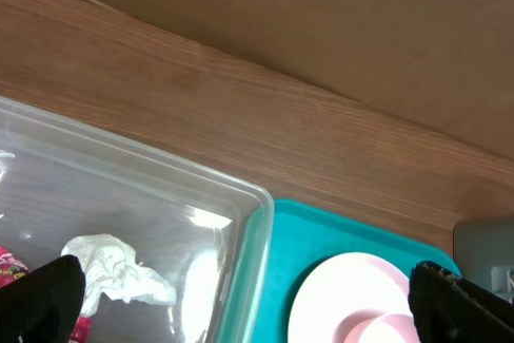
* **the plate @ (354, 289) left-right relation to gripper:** right
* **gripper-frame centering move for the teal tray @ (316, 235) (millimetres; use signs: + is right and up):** 86, -210
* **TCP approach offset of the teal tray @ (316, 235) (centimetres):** 27
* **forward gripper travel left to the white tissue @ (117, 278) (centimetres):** 16
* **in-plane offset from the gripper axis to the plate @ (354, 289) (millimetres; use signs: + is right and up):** 130, -260
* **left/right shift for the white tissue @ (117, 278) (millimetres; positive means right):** -120
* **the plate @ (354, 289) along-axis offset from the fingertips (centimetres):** 23
